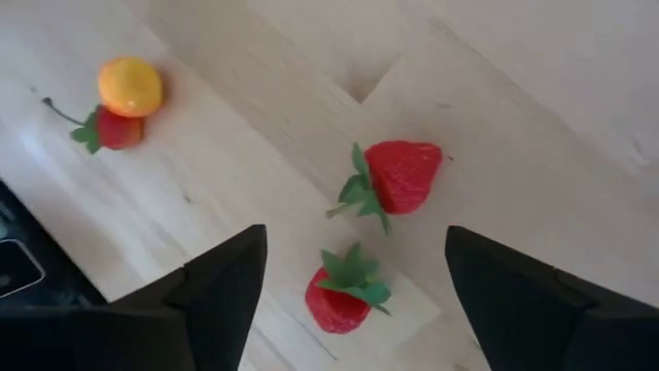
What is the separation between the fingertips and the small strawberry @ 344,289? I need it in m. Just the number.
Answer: 0.046
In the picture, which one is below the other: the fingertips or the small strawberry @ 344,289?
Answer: the small strawberry @ 344,289
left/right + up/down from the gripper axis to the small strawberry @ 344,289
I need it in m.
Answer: 0.003 to the left, 0.038 down
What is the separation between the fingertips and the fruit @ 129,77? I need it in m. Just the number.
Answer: 0.149
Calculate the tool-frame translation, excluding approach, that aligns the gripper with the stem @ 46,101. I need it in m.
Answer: 0.206 to the left, 0.028 up
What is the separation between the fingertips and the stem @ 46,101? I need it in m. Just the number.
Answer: 0.251
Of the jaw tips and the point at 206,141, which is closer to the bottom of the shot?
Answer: the jaw tips
